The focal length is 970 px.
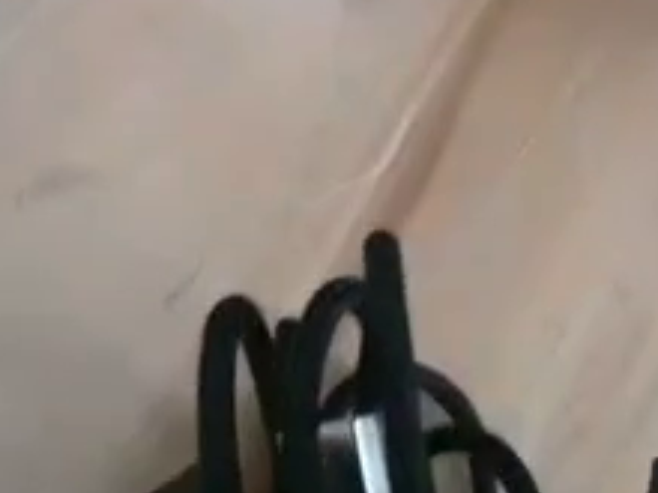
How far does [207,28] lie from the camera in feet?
0.49

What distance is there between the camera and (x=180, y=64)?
14.7cm

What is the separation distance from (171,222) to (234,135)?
17 mm

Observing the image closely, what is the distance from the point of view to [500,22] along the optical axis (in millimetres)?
171

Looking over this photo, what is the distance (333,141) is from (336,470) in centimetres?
5.6

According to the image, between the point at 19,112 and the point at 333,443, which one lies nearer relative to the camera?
the point at 333,443

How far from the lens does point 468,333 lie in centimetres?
14.4

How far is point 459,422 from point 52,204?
0.204 feet

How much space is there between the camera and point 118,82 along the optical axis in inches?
5.59

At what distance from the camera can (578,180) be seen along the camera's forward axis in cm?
16.3

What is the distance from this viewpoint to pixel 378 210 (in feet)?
0.48

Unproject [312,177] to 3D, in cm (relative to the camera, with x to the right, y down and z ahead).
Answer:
(-0.2, -1.0, 14.6)

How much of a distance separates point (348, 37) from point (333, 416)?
6.8 centimetres

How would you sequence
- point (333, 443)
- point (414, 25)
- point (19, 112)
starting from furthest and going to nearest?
1. point (414, 25)
2. point (19, 112)
3. point (333, 443)

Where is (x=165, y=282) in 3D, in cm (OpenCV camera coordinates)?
(-2.2, 0.5, 13.2)

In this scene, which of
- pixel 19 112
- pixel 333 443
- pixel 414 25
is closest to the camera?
pixel 333 443

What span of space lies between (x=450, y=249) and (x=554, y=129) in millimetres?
33

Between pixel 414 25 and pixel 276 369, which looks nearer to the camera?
pixel 276 369

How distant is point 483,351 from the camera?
0.473 ft

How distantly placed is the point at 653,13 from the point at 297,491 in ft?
0.40

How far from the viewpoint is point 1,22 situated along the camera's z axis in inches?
5.49

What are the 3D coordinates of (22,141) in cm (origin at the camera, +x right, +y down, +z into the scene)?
(-4.1, -1.4, 13.4)

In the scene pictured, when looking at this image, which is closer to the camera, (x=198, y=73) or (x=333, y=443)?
(x=333, y=443)
